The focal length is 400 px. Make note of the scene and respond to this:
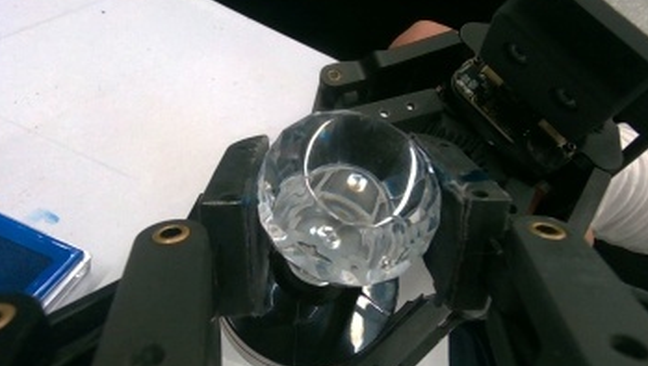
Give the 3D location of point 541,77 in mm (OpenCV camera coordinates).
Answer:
(61, -30, 114)

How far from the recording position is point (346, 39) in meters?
0.63

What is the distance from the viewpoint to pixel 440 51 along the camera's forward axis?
149mm

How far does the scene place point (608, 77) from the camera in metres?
0.10

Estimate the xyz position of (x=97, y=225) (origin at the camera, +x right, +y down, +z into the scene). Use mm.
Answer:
(-115, 22, 202)

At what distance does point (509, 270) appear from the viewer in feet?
0.24

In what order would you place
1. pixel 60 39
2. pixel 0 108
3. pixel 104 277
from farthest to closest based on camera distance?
pixel 60 39
pixel 0 108
pixel 104 277

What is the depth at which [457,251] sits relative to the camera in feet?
0.27

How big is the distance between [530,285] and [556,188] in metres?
0.10

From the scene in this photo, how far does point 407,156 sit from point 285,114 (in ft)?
0.86

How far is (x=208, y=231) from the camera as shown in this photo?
0.08 meters

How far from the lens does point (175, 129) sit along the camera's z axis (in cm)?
27.6

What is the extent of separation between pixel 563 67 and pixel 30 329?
12.5 cm

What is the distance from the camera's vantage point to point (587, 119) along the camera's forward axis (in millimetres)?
111

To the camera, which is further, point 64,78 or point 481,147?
point 64,78

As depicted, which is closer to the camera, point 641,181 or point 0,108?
point 0,108

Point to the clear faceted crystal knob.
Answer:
(348,196)
